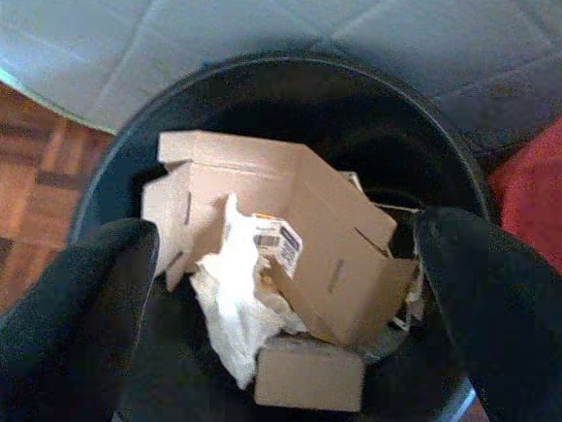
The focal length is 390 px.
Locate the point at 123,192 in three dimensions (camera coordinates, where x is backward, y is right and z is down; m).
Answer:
(-0.310, -0.124, -0.015)

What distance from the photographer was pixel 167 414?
0.282 metres

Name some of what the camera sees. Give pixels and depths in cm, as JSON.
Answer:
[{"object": "black bin", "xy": [296, 80], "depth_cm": 30.0}]

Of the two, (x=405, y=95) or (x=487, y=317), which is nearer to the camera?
(x=487, y=317)

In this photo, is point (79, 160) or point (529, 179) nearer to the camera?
point (529, 179)

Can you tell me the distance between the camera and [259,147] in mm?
352

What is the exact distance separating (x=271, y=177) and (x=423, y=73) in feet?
0.520

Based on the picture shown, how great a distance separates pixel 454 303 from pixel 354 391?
239 millimetres

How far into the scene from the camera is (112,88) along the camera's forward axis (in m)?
0.498

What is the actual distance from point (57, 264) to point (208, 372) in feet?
0.964

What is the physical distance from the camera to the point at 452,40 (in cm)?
26.0

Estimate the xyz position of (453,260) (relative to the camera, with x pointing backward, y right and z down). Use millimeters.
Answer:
(-83, 37, 11)

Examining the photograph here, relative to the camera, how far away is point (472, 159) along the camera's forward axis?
9.56 inches

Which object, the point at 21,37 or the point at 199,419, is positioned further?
the point at 21,37

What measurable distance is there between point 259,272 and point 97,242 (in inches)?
12.04

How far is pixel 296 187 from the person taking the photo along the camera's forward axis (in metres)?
0.361

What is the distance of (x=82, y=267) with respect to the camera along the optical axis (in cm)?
7.0

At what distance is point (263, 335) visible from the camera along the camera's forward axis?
33.8cm
